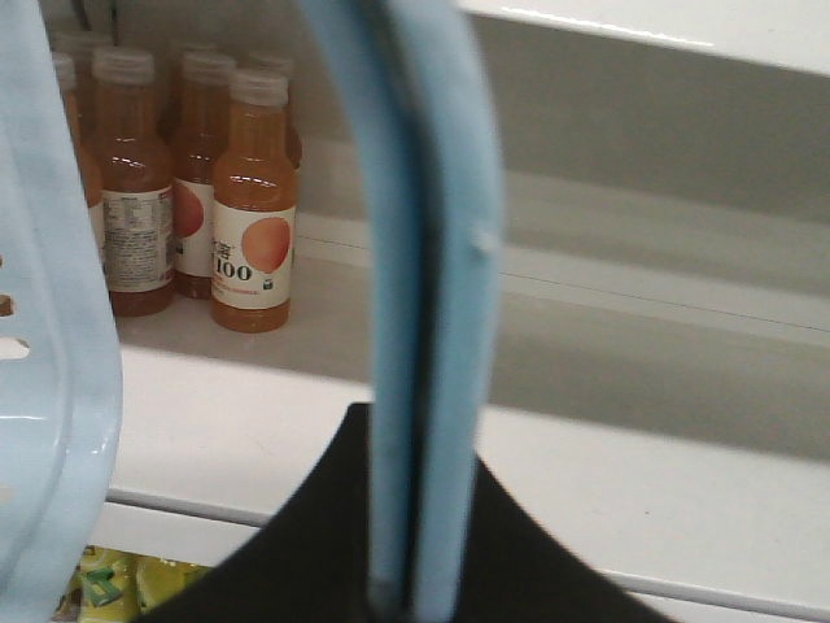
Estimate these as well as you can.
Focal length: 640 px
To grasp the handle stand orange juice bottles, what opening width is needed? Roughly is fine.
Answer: Approximately 6 cm.
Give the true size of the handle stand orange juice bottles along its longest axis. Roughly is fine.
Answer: 21 cm or so.
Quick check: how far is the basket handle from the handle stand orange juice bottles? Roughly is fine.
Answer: I'd say 44 cm.
